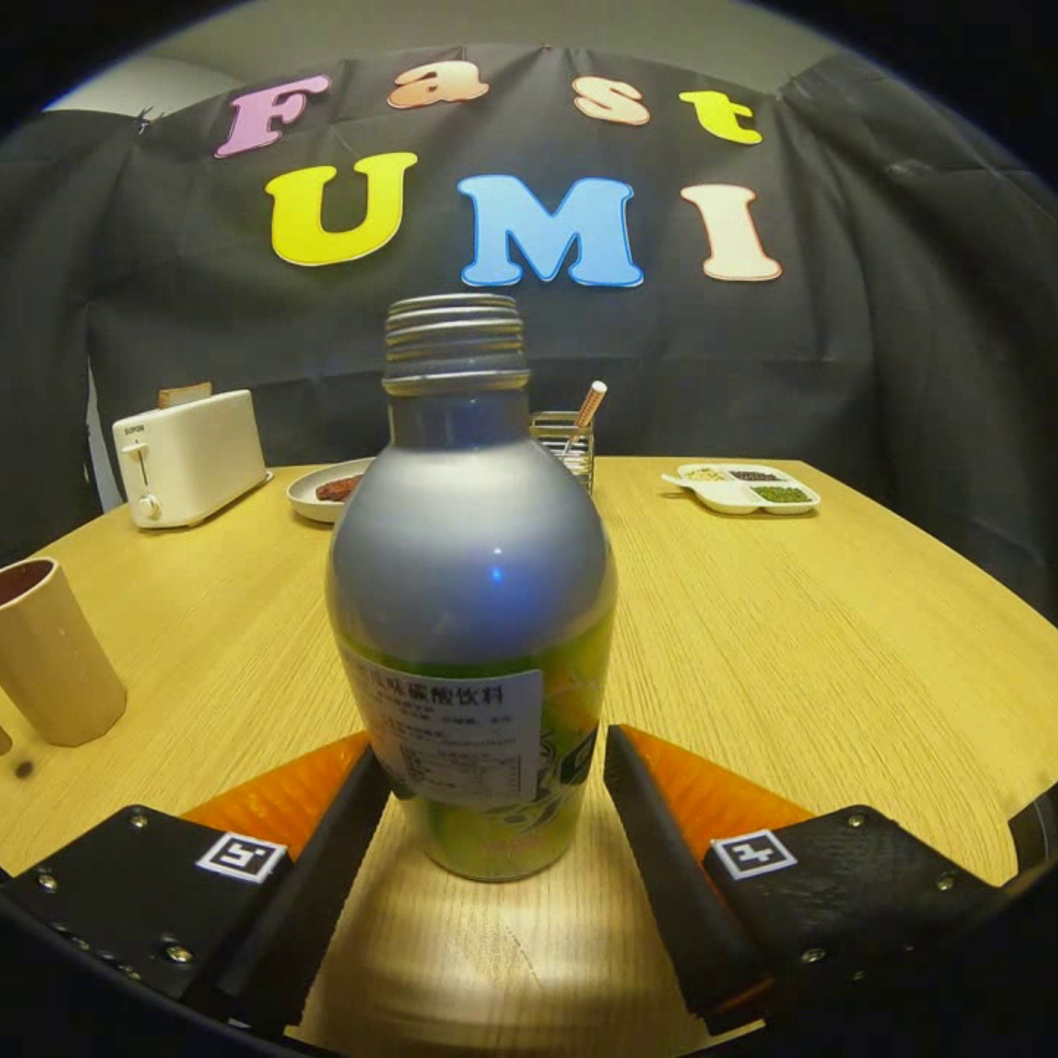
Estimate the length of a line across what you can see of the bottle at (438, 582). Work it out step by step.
Physical size ≈ 5.8 cm
Opposite edges: (328, 570), (615, 602)
Size in pixels = √((615 - 328)² + (602 - 570)²) = 289 px
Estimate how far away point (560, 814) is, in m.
0.12
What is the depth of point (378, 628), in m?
0.09
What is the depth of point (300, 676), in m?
0.24
